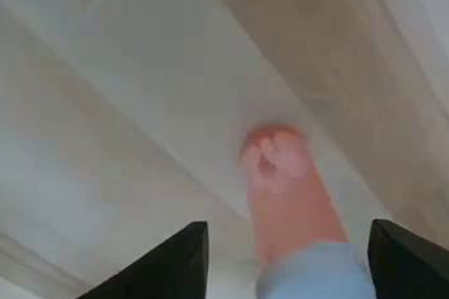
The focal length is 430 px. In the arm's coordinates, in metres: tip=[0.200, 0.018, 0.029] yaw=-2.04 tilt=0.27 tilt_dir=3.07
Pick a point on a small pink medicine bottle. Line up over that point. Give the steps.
Small pink medicine bottle: at (283, 203)
Going straight down, the gripper lands at: (290, 239)
Error right in the image ≈ -0.001 m
Error up in the image ≈ 0.005 m
Image right, in the arm's axes = (cos(yaw), sin(yaw)) = (cos(-2.04), sin(-2.04)) = (-0.452, -0.892)
Image up, in the arm's axes = (-sin(yaw), cos(yaw)) = (0.892, -0.452)
Move = error right × image right + error up × image up = -0.001 × (-0.452, -0.892) + 0.005 × (0.892, -0.452) = (0.005, -0.001) m
New position = tip + move = (0.200, 0.018) + (0.005, -0.001) = (0.205, 0.017) m
Distance to move = √(0.005² + (-0.001)²) = 0.005 m
Already lined up (within 0.02 m)? 0.005 < 0.02, so yes
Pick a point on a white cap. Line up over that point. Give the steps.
White cap: at (314, 291)
Going straight down, the gripper lands at: (290, 239)
Error right in the image ≈ 0.000 m
Error up in the image ≈ 0.004 m
Image right, in the arm's axes = (cos(yaw), sin(yaw)) = (cos(-2.04), sin(-2.04)) = (-0.452, -0.892)
Image up, in the arm's axes = (-sin(yaw), cos(yaw)) = (0.892, -0.452)
Move = error right × image right + error up × image up = 0.000 × (-0.452, -0.892) + 0.004 × (0.892, -0.452) = (0.004, -0.002) m
New position = tip + move = (0.200, 0.018) + (0.004, -0.002) = (0.204, 0.016) m
Distance to move = √(0.004² + (-0.002)²) = 0.004 m
Already lined up (within 0.02 m)? 0.004 < 0.02, so yes
